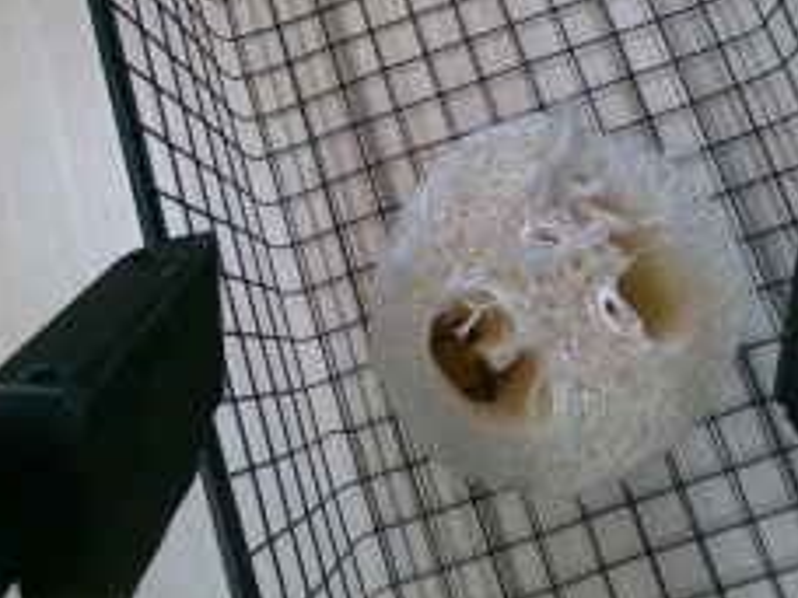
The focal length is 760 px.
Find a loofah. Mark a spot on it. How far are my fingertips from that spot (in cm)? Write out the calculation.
Where the fingertips would meet: at (485, 264), depth ≈ 11.2 cm
Loofah: at (561, 299), depth ≈ 12.2 cm
Ahead = object depth − fingertip depth = 12.2 − 11.2 = 1.0 cm
Right of the fingertips ≈ 1.3 cm
Down from the fingertips ≈ 0.6 cm
Distance = √(ahead² + right² + down²) = √(1.0² + 1.3² + 0.6²) = 1.7 cm
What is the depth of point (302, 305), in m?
0.210
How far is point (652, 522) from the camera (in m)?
0.190
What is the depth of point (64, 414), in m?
0.062
